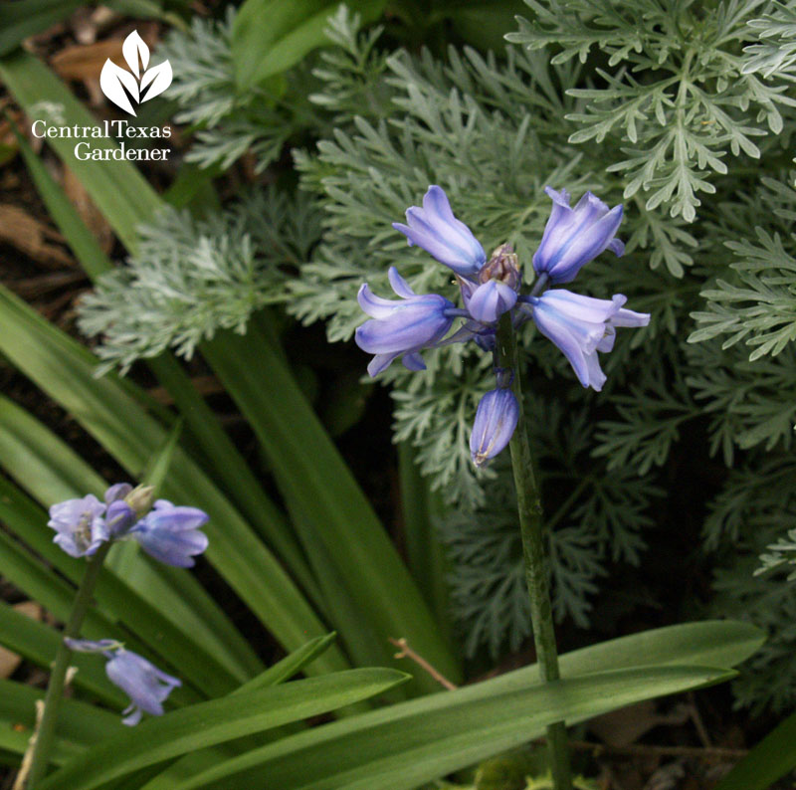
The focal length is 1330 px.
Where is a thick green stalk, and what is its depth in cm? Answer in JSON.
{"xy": [532, 555], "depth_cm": 25.3}
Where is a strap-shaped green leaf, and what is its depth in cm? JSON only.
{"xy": [327, 506], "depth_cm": 35.8}
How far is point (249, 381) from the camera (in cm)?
37.5
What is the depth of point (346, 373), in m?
0.405
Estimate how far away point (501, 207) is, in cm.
30.6
